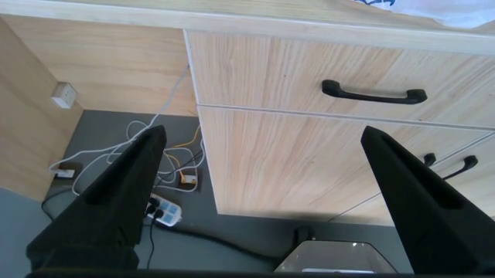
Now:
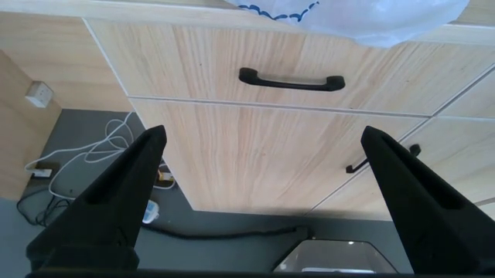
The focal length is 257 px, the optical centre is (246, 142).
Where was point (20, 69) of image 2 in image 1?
[47, 69]
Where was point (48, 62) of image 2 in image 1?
[76, 63]
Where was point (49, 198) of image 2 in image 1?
[73, 200]
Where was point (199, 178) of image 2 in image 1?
[237, 184]
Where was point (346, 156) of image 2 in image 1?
hidden
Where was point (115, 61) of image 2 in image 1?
[199, 71]
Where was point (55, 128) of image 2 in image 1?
[77, 129]
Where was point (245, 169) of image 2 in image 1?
[287, 176]
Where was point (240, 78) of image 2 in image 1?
[320, 89]
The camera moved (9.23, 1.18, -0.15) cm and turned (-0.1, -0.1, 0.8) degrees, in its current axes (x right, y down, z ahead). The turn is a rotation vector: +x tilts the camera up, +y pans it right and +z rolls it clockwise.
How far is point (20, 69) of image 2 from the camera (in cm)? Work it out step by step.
Same point in image 1: (47, 69)
Lens distortion: small
Without the rotation = (47, 69) rotated by (0.1, 0.1, -0.8) degrees = (47, 71)
Parallax in x = 47 - 20 = 27 px
Pixels from centre = 47 - 246 = -199 px
Depth = (focal length · move right - pixels from centre · move ahead) / parallax = (257 · 9.23 - (-199) · (-0.15)) / 27 = (2372.11 - 29.85) / 27 = 2342.26 / 27 = 86.8 cm
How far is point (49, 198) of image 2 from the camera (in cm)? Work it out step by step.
Same point in image 1: (73, 200)
Lens distortion: small
Without the rotation = (73, 200) rotated by (0.1, 0.1, -0.8) degrees = (75, 202)
Parallax in x = 75 - 49 = 26 px
Pixels from centre = 75 - 246 = -171 px
Depth = (focal length · move right - pixels from centre · move ahead) / parallax = (257 · 9.23 - (-171) · (-0.15)) / 26 = (2372.11 - 25.65) / 26 = 2346.46 / 26 = 90.2 cm
